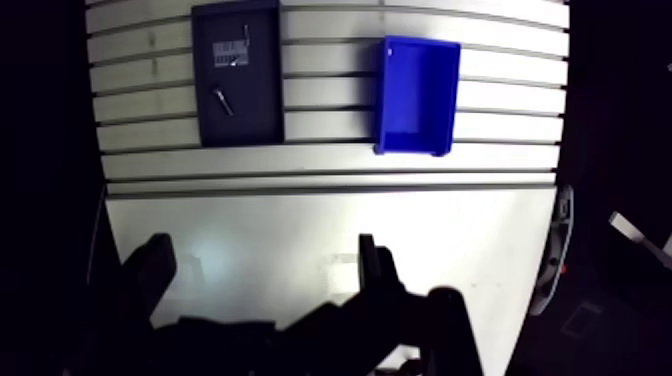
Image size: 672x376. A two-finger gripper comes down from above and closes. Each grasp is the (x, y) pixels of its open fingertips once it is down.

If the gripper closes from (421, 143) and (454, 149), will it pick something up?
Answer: No

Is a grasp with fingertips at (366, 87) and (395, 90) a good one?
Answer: Yes

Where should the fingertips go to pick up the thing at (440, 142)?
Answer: [[428, 106], [461, 107]]

